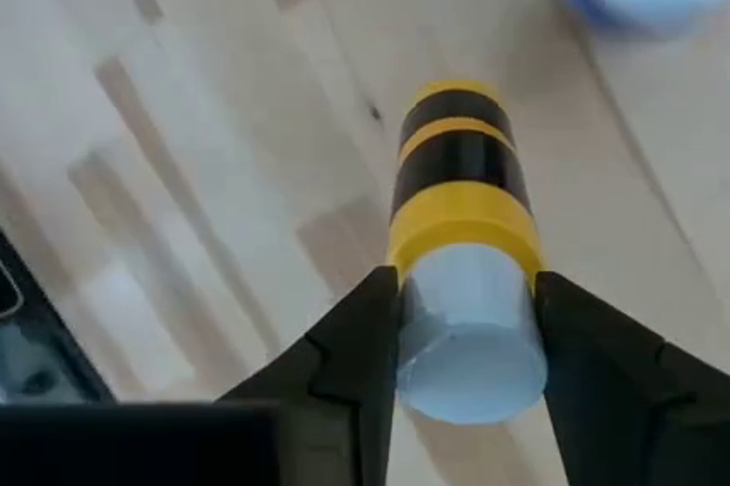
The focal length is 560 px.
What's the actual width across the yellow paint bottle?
Somewhere near 0.028 meters.
